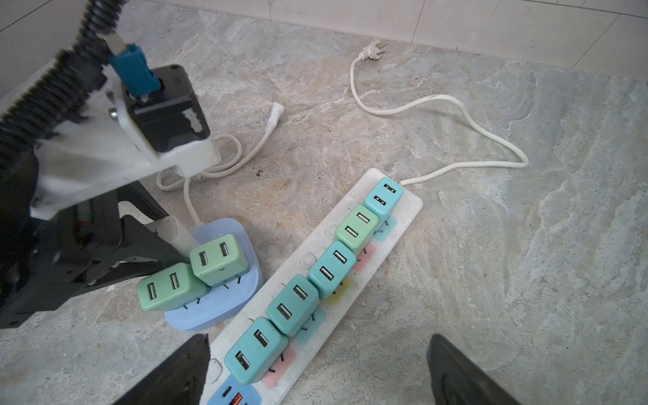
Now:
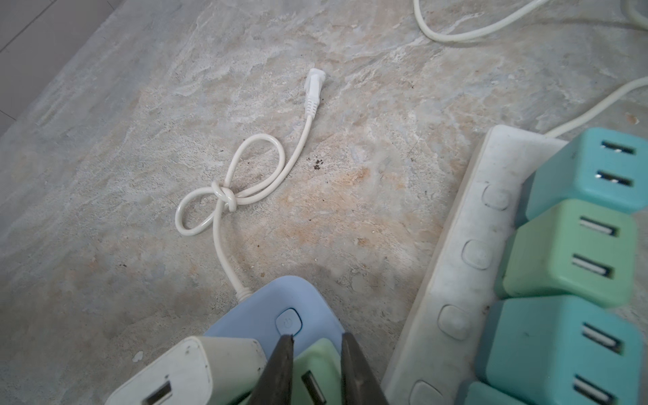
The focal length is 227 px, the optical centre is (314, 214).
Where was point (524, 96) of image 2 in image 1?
[391, 148]
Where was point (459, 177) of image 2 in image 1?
[344, 192]
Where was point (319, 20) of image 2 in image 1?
[278, 69]
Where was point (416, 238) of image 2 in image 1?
[311, 225]
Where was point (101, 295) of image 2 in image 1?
hidden
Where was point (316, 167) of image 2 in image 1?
[257, 174]
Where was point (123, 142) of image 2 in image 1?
hidden
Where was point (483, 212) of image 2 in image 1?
[342, 211]
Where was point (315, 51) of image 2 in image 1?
[271, 92]
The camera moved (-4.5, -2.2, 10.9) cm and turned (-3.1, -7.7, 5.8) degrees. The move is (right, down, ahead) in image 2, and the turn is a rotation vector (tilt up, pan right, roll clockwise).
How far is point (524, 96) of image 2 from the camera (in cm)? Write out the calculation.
Match in image 1: (391, 148)
Lens distortion: small, but non-square pixels can throw off triangulation
Depth by eye ~ 21.1 cm
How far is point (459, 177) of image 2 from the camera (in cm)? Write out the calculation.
Match in image 1: (344, 192)
Lens distortion: small
Corrected for the turn = (344, 192) rotated by (3.1, 7.7, -5.8) degrees = (373, 174)
Parallax in x = 373 - 459 = -86 px
Pixels from centre = 373 - 314 = 59 px
Depth = (focal length * move right - pixels from centre * move ahead) / parallax = (227 * (-4.5) - 59 * 10.9) / (-86) = (-1021.5 - 643.1) / (-86) = -1664.6 / (-86) = 19.4 cm
